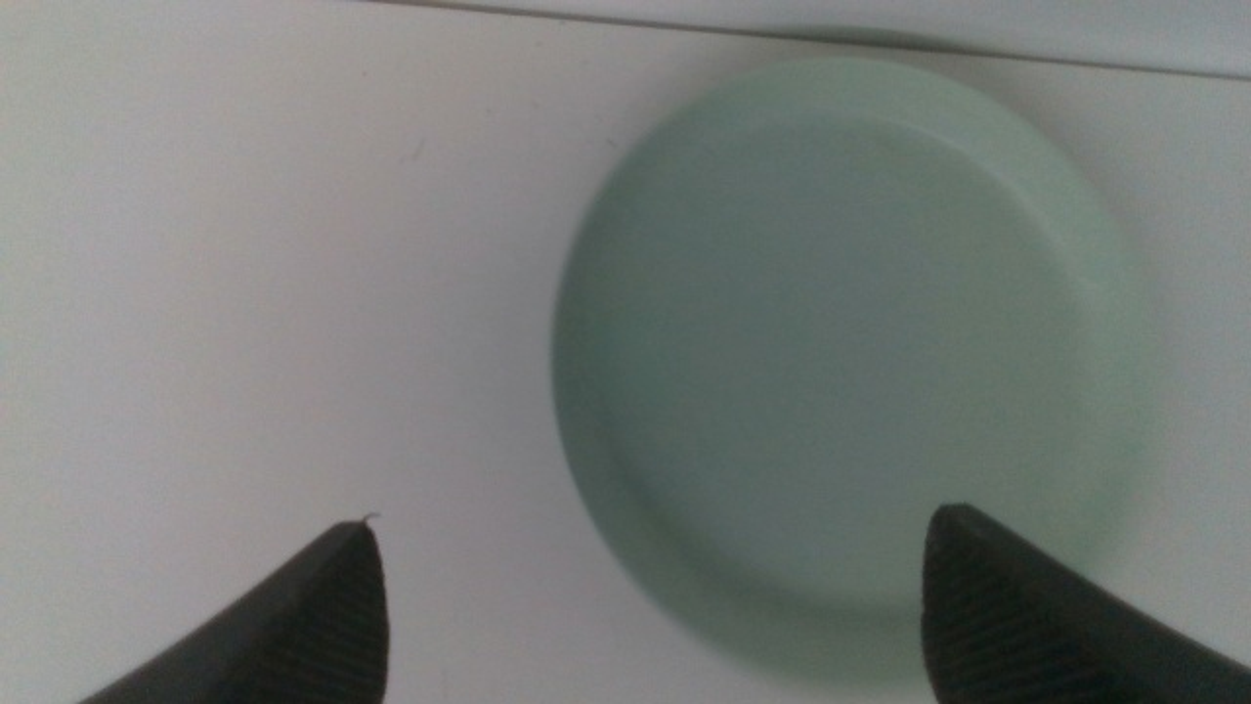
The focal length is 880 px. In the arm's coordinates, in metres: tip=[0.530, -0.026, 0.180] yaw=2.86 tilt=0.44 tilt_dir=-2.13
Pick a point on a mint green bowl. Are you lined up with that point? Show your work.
Mint green bowl: at (853, 325)
Going straight down, the gripper lands at: (577, 482)
Gap right in the image ≈ 0.092 m
Gap up in the image ≈ 0.048 m
Image right, in the arm's axes = (cos(yaw), sin(yaw)) = (cos(2.86), sin(2.86)) = (-0.961, 0.278)
Image up, in the arm's axes = (-sin(yaw), cos(yaw)) = (-0.278, -0.961)
Move = gap right × image right + gap up × image up = 0.092 × (-0.961, 0.278) + 0.048 × (-0.278, -0.961) = (-0.102, -0.021) m
Goal = tip + move = (0.530, -0.026) + (-0.102, -0.021) = (0.428, -0.047) m
Length of the move = √((-0.102)² + (-0.021)²) = 0.104 m
Lined up (within 0.02 m)? 0.104 ≥ 0.02, so no
